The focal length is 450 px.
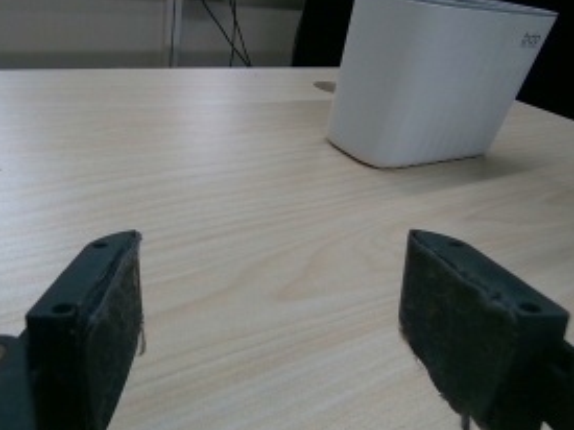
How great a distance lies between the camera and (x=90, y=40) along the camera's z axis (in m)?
1.291

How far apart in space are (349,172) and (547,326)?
0.284 m

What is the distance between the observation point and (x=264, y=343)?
17.5cm

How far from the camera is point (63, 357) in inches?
2.41

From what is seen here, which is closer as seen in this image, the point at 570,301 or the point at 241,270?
the point at 241,270

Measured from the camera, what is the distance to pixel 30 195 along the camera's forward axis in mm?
238

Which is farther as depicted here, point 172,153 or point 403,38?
point 172,153

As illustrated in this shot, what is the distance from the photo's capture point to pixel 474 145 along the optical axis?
0.385 metres

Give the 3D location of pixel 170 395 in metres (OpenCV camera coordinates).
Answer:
(-0.039, 0.060, 0.145)

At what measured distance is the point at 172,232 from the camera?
0.761 feet

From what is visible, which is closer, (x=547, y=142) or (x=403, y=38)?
(x=403, y=38)

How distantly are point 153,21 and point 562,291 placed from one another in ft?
4.733

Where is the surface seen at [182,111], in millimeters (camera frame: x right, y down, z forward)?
(-97, -95, 413)

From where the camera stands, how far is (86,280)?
0.072 m

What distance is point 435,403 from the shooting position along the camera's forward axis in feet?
0.541

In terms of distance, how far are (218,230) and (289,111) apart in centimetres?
25.5

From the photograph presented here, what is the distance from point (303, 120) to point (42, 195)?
0.267 meters
